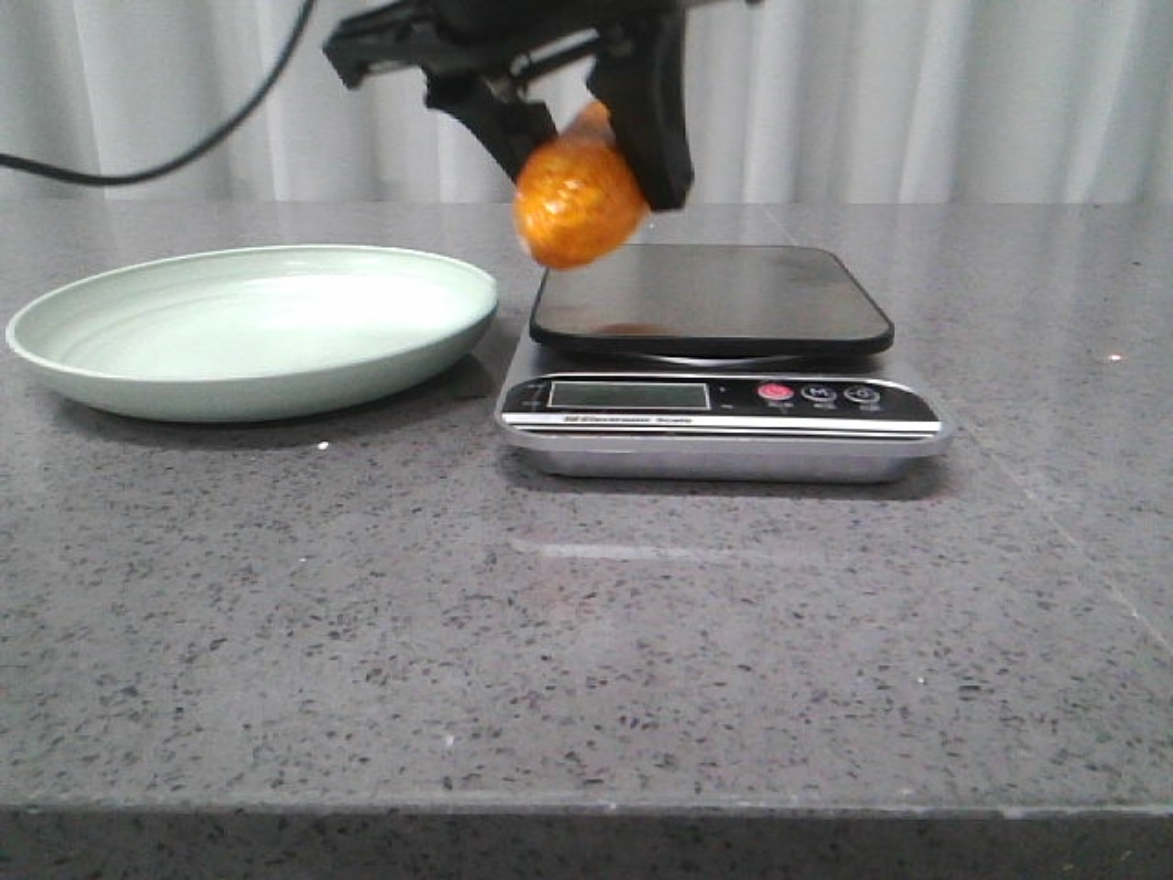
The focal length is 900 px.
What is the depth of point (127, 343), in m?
0.417
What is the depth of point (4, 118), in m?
0.764
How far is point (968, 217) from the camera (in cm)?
83.4
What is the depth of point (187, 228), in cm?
79.7
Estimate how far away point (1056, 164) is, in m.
0.783
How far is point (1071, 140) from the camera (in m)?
0.761
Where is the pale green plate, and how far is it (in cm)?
(186, 332), 44.2 cm
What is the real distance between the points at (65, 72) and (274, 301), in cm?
53.0
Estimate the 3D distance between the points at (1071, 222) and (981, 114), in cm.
12.8
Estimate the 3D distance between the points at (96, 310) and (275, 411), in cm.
16.3
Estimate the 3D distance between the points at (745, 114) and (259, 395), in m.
0.586
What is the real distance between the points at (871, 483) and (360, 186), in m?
0.626
